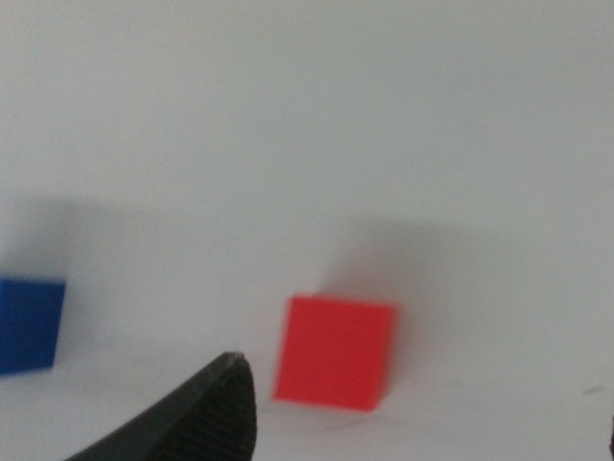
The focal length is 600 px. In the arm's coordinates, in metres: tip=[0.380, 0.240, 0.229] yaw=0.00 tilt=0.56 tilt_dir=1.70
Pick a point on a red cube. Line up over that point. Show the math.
Red cube: at (334, 351)
Going straight down, the gripper lands at: (445, 378)
Offset right in the image: about -0.047 m
Offset up in the image: about 0.013 m
Image right, in the arm's axes = (cos(yaw), sin(yaw)) = (cos(0.00), sin(0.00)) = (1.000, 0.000)
Image up, in the arm's axes = (-sin(yaw), cos(yaw)) = (0.000, 1.000)
Move = offset right * image right + offset up * image up = -0.047 * (1.000, 0.000) + 0.013 * (0.000, 1.000) = (-0.047, 0.013) m
Goal = tip + move = (0.380, 0.240) + (-0.047, 0.013) = (0.333, 0.253) m
Distance to move = sqrt((-0.047)^2 + 0.013^2) = 0.049 m
Lined up to begin with (within 0.02 m)? 0.049 >= 0.02, so no
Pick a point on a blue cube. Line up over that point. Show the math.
Blue cube: at (21, 325)
Going straight down, the gripper lands at: (445, 378)
Offset right in the image: about -0.221 m
Offset up in the image: about 0.027 m
Image right, in the arm's axes = (cos(yaw), sin(yaw)) = (cos(0.00), sin(0.00)) = (1.000, 0.000)
Image up, in the arm's axes = (-sin(yaw), cos(yaw)) = (0.000, 1.000)
Move = offset right * image right + offset up * image up = -0.221 * (1.000, 0.000) + 0.027 * (0.000, 1.000) = (-0.221, 0.027) m
Goal = tip + move = (0.380, 0.240) + (-0.221, 0.027) = (0.159, 0.267) m
Distance to move = sqrt((-0.221)^2 + 0.027^2) = 0.223 m
Lined up to begin with (within 0.02 m)? 0.223 >= 0.02, so no
